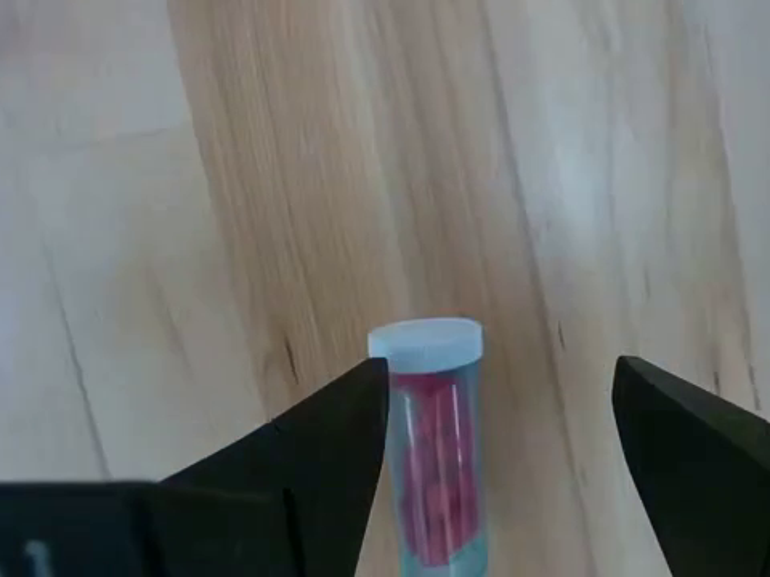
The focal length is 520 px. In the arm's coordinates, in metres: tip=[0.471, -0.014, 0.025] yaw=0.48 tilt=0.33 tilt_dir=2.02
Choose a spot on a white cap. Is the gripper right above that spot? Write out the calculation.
White cap: pixel (425, 345)
Going straight down, the gripper lands at: (494, 358)
Gap right in the image ≈ -0.017 m
Gap up in the image ≈ 0.007 m
Image right, in the arm's axes = (cos(yaw), sin(yaw)) = (cos(0.48), sin(0.48)) = (0.887, 0.462)
Image up, in the arm's axes = (-sin(yaw), cos(yaw)) = (-0.462, 0.887)
Move = gap right × image right + gap up × image up = -0.017 × (0.887, 0.462) + 0.007 × (-0.462, 0.887) = (-0.018, -0.002) m
New position = tip + move = (0.471, -0.014) + (-0.018, -0.002) = (0.453, -0.016) m
Distance to move = √((-0.018)² + (-0.002)²) = 0.018 m
Lined up (within 0.02 m)? 0.018 < 0.02, so yes
